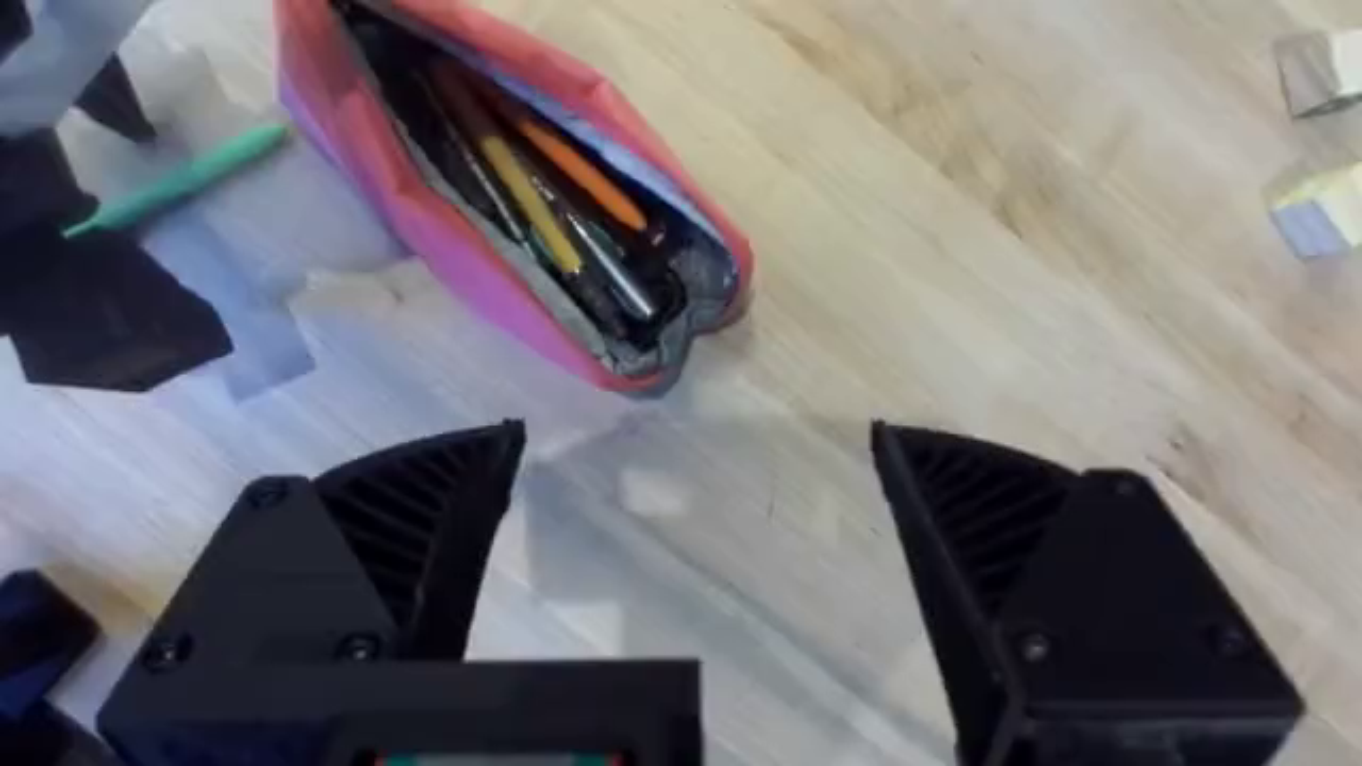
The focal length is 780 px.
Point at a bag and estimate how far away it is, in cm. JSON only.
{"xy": [433, 96], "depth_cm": 33.4}
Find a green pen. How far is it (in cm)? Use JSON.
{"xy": [258, 141], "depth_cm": 35.6}
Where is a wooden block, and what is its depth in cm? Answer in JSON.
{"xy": [1316, 56], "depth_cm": 37.7}
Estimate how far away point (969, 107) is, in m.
0.386
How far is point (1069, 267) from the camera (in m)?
0.388
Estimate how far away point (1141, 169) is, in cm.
39.2
